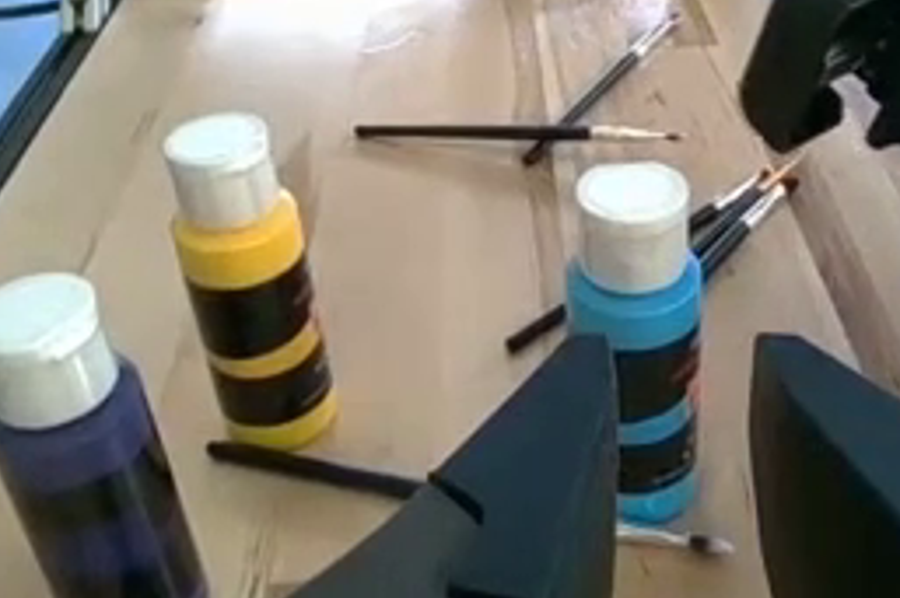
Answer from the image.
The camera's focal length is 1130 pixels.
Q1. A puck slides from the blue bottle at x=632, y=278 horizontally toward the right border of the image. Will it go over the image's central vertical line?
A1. No.

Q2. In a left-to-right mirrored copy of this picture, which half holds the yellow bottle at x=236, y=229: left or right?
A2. Right.

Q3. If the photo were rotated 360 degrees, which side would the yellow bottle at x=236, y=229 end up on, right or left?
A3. Left.

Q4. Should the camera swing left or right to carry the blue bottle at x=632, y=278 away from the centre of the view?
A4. Left.

